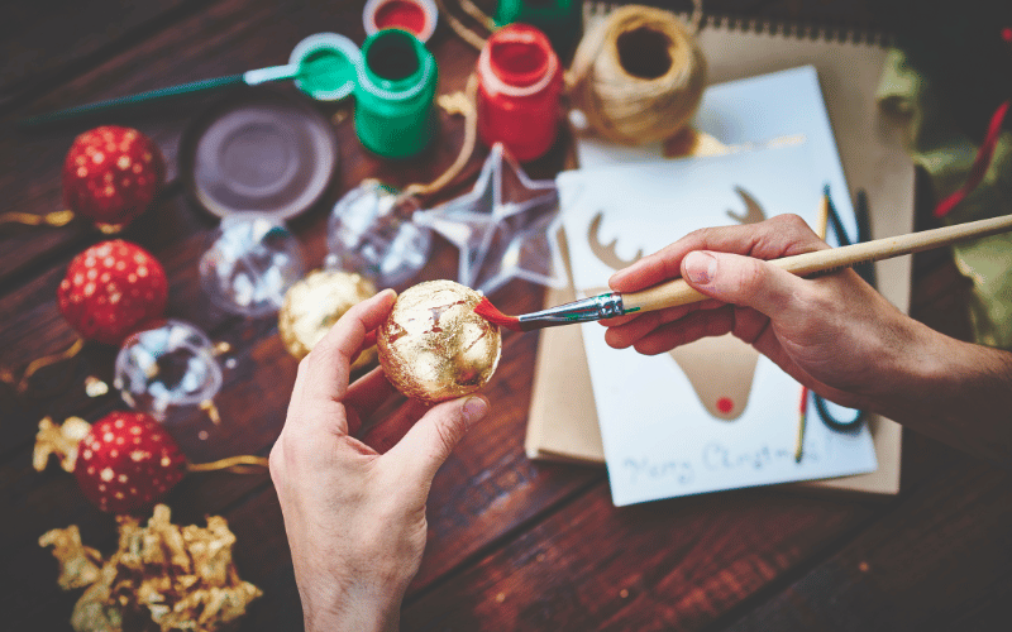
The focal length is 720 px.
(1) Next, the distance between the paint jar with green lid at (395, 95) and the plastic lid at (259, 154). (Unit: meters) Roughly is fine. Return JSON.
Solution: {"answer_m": 0.09}
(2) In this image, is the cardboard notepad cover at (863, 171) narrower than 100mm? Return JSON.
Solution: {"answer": false}
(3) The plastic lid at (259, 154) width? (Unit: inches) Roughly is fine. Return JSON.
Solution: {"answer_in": 3}
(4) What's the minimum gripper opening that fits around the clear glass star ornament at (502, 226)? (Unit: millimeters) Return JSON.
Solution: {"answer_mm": 75}
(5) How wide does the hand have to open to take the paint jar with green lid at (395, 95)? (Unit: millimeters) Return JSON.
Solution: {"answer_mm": 40}
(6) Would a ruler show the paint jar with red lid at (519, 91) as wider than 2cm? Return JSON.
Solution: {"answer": true}
